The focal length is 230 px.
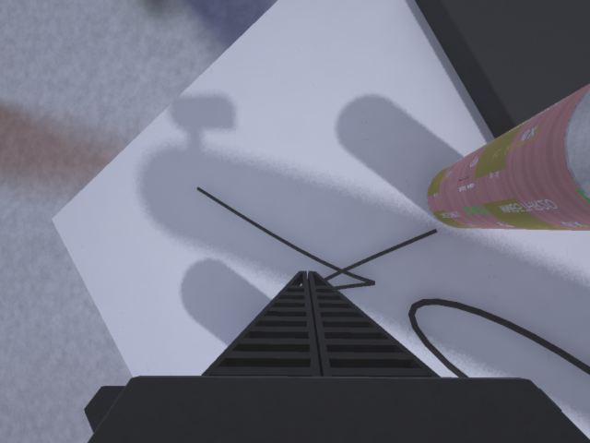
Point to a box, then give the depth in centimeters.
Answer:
[513, 53], 16.3 centimeters

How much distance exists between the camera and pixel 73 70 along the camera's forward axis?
1410mm

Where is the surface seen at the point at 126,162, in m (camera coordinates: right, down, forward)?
(-0.198, -0.069, 0.268)

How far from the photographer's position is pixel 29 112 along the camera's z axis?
1486mm

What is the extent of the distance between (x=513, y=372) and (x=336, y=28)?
13.11 inches

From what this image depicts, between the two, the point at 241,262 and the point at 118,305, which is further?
the point at 118,305

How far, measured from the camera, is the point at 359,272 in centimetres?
20.8

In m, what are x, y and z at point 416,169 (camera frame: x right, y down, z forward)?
(0.106, -0.045, 0.199)

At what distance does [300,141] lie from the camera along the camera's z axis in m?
0.222

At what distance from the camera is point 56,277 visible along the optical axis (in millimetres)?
1408

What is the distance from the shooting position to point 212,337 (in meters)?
0.239

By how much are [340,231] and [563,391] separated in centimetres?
20.5

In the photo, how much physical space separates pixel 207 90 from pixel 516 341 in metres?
0.365

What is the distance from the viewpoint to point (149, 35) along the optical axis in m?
1.287

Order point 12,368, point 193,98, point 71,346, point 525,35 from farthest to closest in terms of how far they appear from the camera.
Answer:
1. point 12,368
2. point 71,346
3. point 193,98
4. point 525,35

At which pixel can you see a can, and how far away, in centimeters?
(524, 175), 8.8 centimeters

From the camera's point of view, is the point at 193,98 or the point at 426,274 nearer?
the point at 426,274

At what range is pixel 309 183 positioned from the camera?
220 millimetres

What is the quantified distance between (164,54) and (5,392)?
236.3cm
